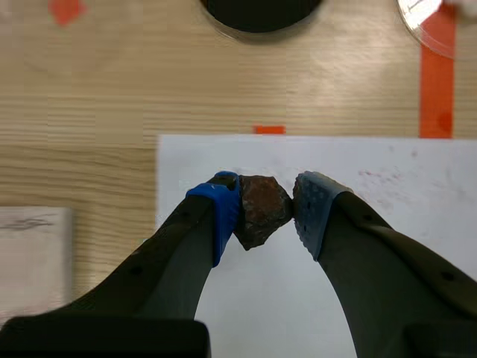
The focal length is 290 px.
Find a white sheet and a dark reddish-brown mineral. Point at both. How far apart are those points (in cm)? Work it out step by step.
White sheet: at (387, 159), depth: about 18.0 cm
Dark reddish-brown mineral: at (258, 216), depth: about 12.5 cm
Gap across the image: about 8.8 cm
Depth gap = 18.0 - 12.5 = 5.5 cm
Total distance = sqrt(gap across the image^2 + depth gap^2) = sqrt(8.8^2 + 5.5^2) = 10.4 cm
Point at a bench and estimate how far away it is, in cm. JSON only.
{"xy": [112, 98], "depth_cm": 18.9}
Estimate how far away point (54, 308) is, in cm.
17.7
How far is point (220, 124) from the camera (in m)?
0.19
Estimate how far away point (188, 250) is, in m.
0.09
